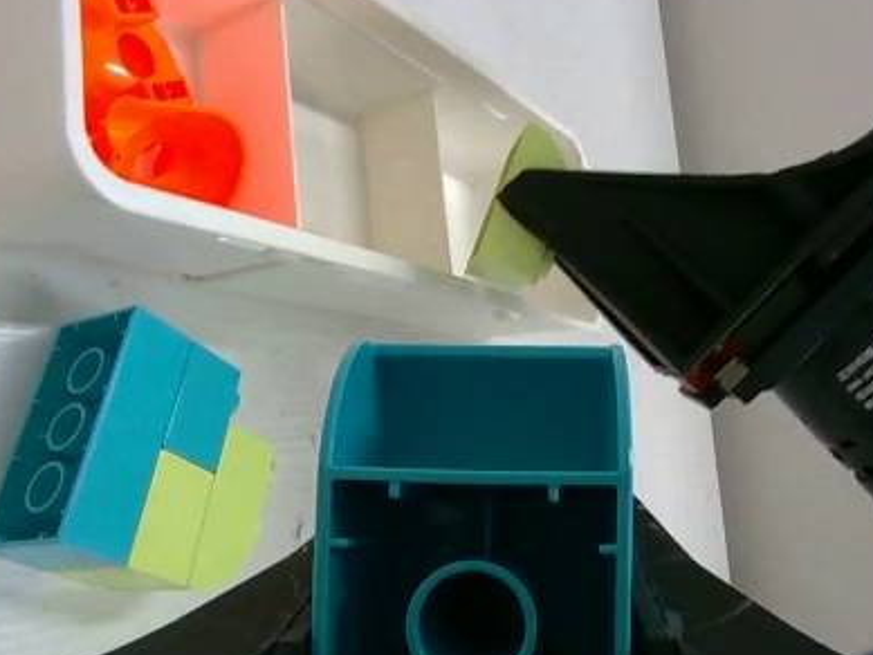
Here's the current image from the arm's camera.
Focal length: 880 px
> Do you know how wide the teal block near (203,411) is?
Just about 1.6 cm.
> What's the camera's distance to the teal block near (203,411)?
About 23.8 cm.
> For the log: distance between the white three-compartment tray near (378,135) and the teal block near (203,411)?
I get 16.6 cm.
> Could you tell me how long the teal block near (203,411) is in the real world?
Estimated 3.1 cm.
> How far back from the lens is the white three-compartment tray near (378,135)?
About 35.7 cm.
